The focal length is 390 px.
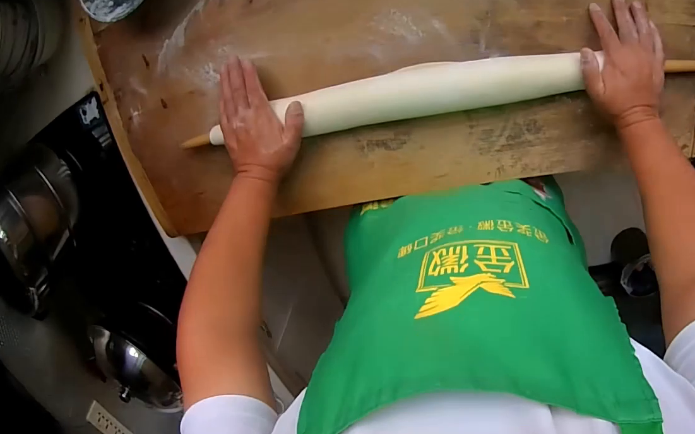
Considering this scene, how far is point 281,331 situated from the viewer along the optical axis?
111.4 cm

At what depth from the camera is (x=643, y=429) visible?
0.472ft

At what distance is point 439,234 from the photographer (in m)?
0.381

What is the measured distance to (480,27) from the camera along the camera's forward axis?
41.9cm

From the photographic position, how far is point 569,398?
16.9cm

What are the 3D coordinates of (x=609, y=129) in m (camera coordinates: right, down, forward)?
(0.354, -0.127, 0.439)

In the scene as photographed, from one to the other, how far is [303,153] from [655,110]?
0.484 metres

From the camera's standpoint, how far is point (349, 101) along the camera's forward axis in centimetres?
46.7

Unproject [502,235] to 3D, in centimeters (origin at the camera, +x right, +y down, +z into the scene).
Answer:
(14.3, 1.7, 34.0)

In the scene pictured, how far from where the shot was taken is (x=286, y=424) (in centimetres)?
25.4

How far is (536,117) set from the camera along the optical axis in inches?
18.36

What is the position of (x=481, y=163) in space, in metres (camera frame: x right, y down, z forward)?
(0.185, -0.076, 0.518)

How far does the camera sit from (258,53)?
1.620ft

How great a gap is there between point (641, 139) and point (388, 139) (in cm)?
33.1
